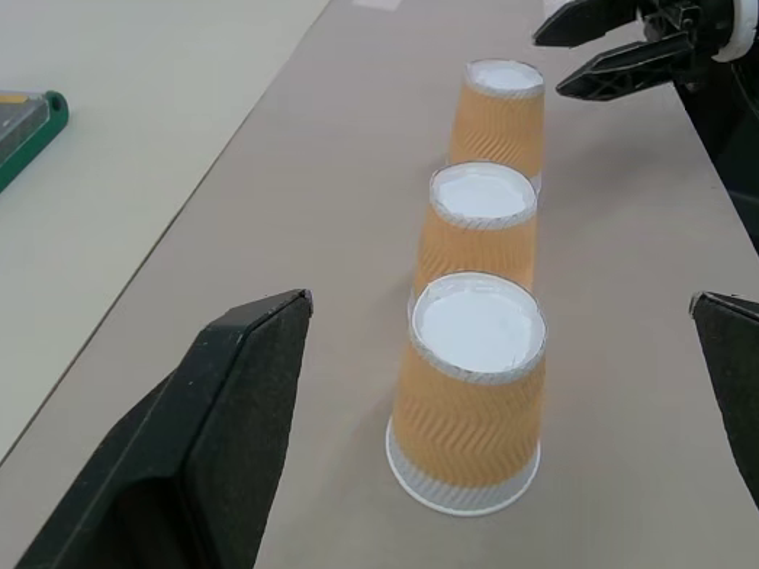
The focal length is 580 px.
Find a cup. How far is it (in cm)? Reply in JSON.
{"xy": [463, 426], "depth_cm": 20.2}
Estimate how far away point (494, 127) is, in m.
0.366
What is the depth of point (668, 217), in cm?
40.7
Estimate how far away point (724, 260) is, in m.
0.376
